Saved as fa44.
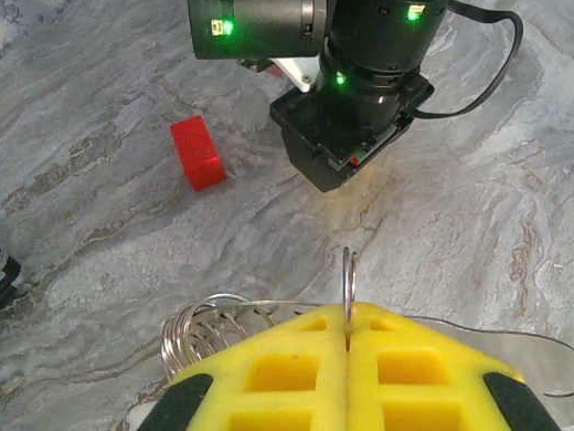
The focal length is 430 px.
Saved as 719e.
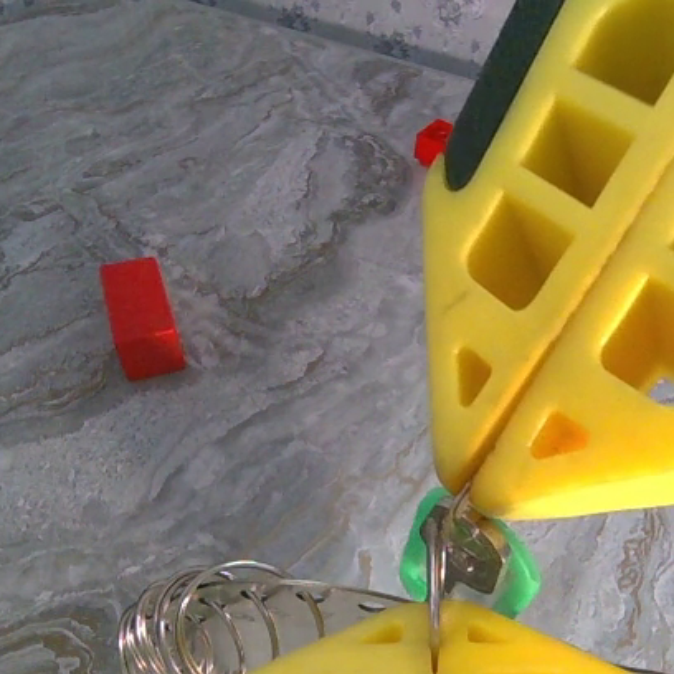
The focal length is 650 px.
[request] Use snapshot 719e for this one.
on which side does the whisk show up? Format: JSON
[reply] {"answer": "left"}
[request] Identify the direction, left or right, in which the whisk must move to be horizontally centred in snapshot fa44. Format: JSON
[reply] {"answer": "left"}
